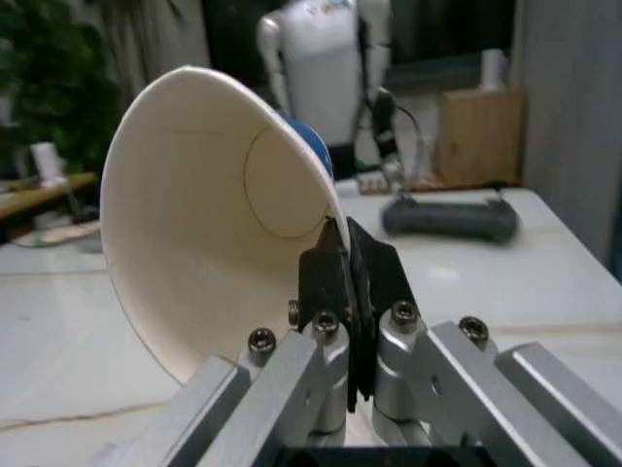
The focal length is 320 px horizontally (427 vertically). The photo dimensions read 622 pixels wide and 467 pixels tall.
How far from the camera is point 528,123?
164.2 cm

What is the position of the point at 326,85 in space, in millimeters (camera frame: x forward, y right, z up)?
(777, 47, 285)

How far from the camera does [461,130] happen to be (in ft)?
5.79

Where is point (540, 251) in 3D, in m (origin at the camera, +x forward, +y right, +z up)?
(0.448, 0.337, -0.013)

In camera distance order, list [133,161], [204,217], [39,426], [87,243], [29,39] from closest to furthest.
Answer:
1. [133,161]
2. [204,217]
3. [39,426]
4. [87,243]
5. [29,39]

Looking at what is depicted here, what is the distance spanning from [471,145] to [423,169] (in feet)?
1.24

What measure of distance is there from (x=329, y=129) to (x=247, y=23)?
1.69m

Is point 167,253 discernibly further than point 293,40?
No

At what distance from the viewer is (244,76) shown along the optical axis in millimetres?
2273

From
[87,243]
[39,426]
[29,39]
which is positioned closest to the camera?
[39,426]

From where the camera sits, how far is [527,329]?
13.06 inches

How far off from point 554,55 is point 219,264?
5.633ft

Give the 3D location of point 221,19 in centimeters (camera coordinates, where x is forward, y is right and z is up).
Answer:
(218.7, -60.2, 114.8)

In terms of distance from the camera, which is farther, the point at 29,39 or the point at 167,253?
the point at 29,39

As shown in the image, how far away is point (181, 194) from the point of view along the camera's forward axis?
7.12 inches

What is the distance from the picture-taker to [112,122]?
260.4 centimetres

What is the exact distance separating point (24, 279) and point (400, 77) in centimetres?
195.6

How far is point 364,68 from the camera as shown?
0.78m

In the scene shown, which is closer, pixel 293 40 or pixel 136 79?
pixel 293 40

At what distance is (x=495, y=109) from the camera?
170.2 centimetres

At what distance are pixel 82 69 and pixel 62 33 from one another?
202mm

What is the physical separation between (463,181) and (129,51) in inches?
96.51

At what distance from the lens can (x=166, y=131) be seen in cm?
16.2
